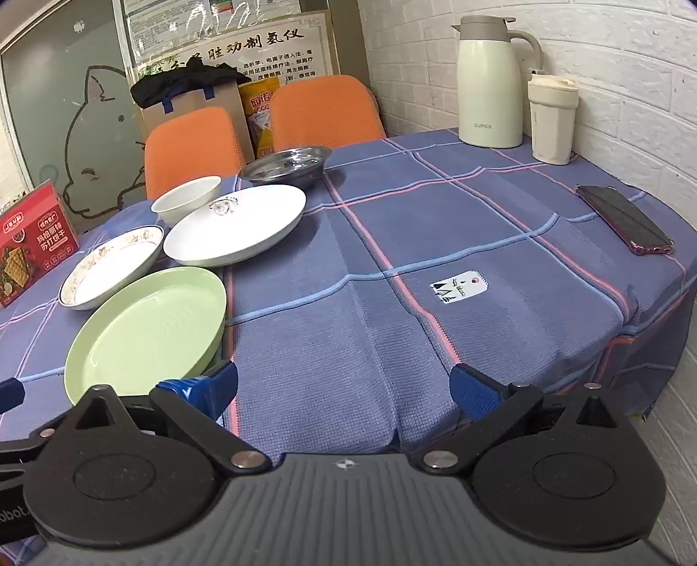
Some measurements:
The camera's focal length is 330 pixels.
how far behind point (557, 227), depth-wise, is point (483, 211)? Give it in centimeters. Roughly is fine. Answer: 5
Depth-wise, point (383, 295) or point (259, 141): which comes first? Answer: point (383, 295)
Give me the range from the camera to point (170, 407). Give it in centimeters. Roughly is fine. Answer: 7
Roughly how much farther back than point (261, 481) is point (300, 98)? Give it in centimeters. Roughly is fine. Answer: 89
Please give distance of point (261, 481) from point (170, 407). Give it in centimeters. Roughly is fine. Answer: 3
